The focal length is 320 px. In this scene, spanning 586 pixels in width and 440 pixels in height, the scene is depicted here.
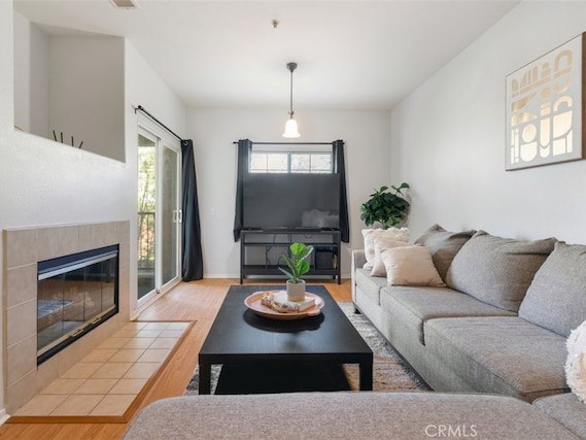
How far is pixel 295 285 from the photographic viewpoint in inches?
79.2

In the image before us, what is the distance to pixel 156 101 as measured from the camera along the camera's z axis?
141 inches

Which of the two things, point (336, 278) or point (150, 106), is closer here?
point (150, 106)

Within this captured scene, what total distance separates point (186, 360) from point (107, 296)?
0.96 m

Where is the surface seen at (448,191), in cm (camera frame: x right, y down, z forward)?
(163, -30, 345)

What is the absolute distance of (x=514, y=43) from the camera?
250 cm

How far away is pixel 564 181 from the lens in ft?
6.83

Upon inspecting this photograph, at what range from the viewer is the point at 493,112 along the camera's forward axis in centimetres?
273

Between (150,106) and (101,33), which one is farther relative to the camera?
(150,106)

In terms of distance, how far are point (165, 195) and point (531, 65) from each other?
3.82 m

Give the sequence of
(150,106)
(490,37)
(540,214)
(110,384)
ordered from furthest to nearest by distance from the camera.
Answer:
1. (150,106)
2. (490,37)
3. (540,214)
4. (110,384)

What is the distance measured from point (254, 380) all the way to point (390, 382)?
84 centimetres

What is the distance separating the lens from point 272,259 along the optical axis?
4.87m

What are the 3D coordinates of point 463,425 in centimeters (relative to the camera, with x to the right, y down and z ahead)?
(40, 49, 78)

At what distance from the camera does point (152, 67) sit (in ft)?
11.3

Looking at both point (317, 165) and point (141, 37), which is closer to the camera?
point (141, 37)

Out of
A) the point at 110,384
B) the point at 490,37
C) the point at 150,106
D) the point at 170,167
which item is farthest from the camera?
the point at 170,167

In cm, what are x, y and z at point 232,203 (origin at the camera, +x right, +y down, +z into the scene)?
(-95, -25, 491)

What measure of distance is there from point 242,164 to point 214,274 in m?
1.74

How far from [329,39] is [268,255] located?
3009 mm

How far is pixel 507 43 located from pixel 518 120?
0.66 m

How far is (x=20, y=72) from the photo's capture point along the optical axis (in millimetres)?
2584

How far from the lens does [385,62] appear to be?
339 centimetres
